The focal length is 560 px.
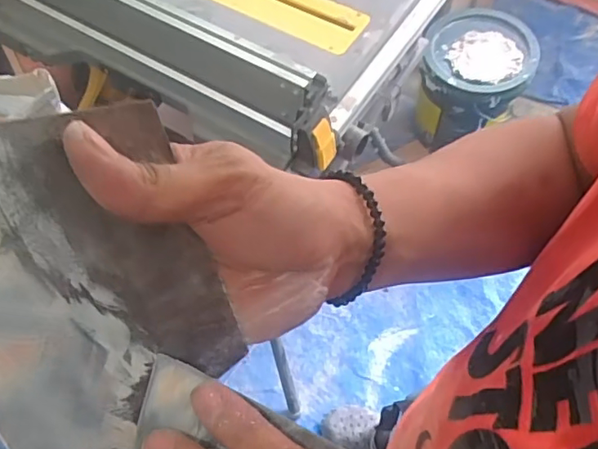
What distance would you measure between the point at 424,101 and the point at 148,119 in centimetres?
156.2

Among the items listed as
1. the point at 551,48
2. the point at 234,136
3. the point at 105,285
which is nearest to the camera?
the point at 105,285

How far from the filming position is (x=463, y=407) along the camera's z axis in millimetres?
322

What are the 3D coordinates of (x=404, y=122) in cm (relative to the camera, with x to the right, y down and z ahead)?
(33.9, -32.6, 188.2)

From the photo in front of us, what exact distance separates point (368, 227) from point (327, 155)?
488 millimetres

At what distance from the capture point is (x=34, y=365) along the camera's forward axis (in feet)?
0.59

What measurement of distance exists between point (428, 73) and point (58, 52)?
1028mm

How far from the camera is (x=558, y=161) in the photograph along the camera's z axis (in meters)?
0.36

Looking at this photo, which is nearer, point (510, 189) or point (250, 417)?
point (250, 417)

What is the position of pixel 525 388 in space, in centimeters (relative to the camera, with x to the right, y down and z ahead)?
(11.5, 8.4, 28.6)

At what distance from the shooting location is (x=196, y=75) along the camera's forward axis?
0.80 meters

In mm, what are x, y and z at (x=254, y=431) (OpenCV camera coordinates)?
(-17, 77, 200)

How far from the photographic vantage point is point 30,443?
0.590ft

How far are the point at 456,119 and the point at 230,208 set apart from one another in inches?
60.55

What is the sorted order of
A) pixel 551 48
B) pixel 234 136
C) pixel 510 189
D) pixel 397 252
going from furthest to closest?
pixel 551 48
pixel 234 136
pixel 510 189
pixel 397 252

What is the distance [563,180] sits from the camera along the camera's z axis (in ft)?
1.17

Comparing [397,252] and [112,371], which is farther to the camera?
[397,252]

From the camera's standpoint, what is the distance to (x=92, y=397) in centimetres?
19.7

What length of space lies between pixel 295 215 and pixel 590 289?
0.15 meters

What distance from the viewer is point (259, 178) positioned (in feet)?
0.68

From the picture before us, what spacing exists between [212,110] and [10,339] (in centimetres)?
59.3

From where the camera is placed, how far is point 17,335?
175mm

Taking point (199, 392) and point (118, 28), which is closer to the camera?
point (199, 392)
